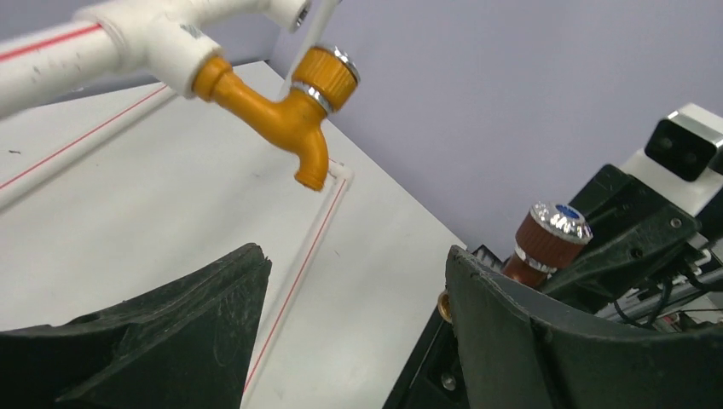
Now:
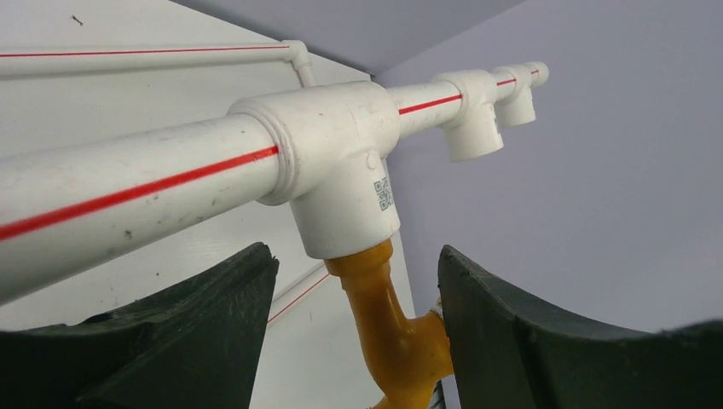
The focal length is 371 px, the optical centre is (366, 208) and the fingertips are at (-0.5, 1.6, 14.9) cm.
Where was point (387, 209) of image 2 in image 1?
[200, 38]
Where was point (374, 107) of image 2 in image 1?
out of view
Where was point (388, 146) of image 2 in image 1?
[189, 12]
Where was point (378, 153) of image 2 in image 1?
[175, 14]
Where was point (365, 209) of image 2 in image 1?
[183, 41]
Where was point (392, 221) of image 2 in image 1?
[209, 43]
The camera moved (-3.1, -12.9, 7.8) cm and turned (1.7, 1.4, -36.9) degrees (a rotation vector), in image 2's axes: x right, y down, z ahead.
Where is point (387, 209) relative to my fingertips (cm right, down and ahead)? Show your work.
In image 1: (200, 38)
Lens distortion: small
With the camera's turn undone = (200, 38) rotated by (-1.7, -1.4, 36.9) degrees = (324, -18)
Disparity in y = -18 - 209 = -227 px
Pixels from centre = -18 - 208 = -226 px
Depth = (focal length · move down - pixels from centre · move ahead) / disparity = (371 · (-12.9) - (-226) · 7.8) / (-227) = (-4785.9 - (-1762.8)) / (-227) = -3023.1 / (-227) = 13.3 cm
Right of the camera = (x - centre x) · depth / focal length = (387 - 366) · 13.3 / 371 = 0.8 cm
Down from the camera = (y - centre y) · depth / focal length = (209 - 208) · 13.3 / 371 = 0.0 cm
From the fingertips = (right, down, depth) - fingertips = (0.8, 0.0, 13.3) - (-0.5, 1.6, 14.9) = (1.3, -1.6, -1.6) cm
Between the fingers? no
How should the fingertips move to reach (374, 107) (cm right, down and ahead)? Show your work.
In image 1: out of view, so can't triangulate
Depth ≈ 13.4 cm
Right of the camera = (x - centre x) · depth / focal length = (374 - 366) · 13.4 / 371 = 0.3 cm
Down from the camera = (y - centre y) · depth / focal length = (107 - 208) · 13.4 / 371 = -3.6 cm
From the fingertips = (right, down, depth) - fingertips = (0.3, -3.6, 13.4) - (-0.5, 1.6, 14.9) = (0.8, -5.2, -1.5) cm
Between the fingers? no
